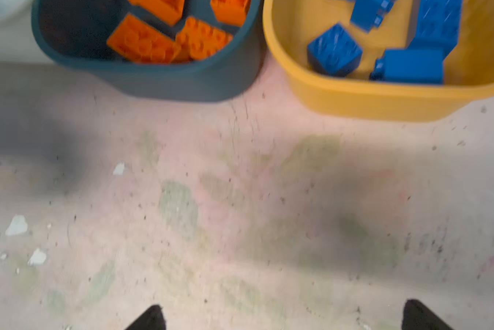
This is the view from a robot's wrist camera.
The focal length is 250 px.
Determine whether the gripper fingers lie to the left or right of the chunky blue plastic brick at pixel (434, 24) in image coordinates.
left
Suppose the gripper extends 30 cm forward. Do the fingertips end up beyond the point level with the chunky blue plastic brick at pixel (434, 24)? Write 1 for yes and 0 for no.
1
